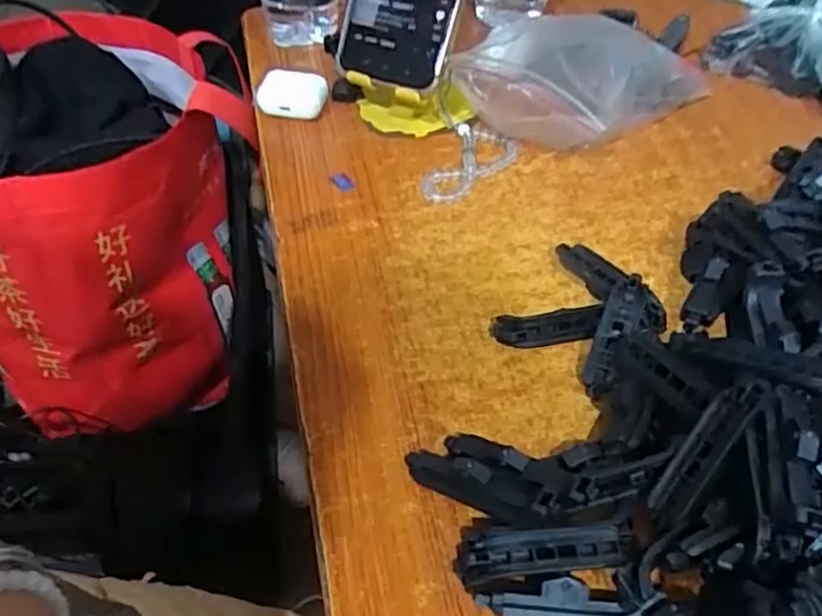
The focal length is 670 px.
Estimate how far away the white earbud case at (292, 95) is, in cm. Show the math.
Edges: (255, 95), (330, 94)
Physical size: about 5.6 cm
Size in the image = sqrt((330 - 255)^2 + (95 - 94)^2) = 75 px
Distance from the camera = focal length * physical size / size in the image = 670 * 5.6 / 75 = 50.0 cm
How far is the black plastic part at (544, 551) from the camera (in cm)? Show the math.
Edges: (455, 562), (630, 533)
Physical size: about 7.6 cm
Size in the image = sqrt((630 - 455)^2 + (562 - 533)^2) = 177 px
Distance from the camera = focal length * physical size / size in the image = 670 * 7.6 / 177 = 28.8 cm
